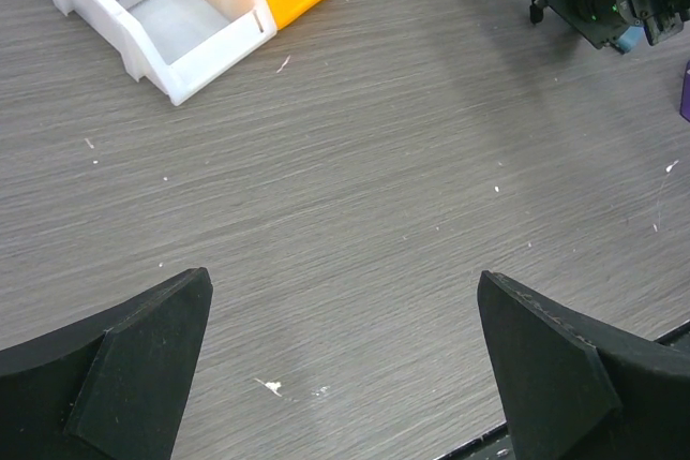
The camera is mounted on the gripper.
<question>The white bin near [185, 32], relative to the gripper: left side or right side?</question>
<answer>It's left for the white bin.</answer>
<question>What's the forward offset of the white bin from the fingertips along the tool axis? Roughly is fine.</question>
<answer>0.33 meters or so.</answer>
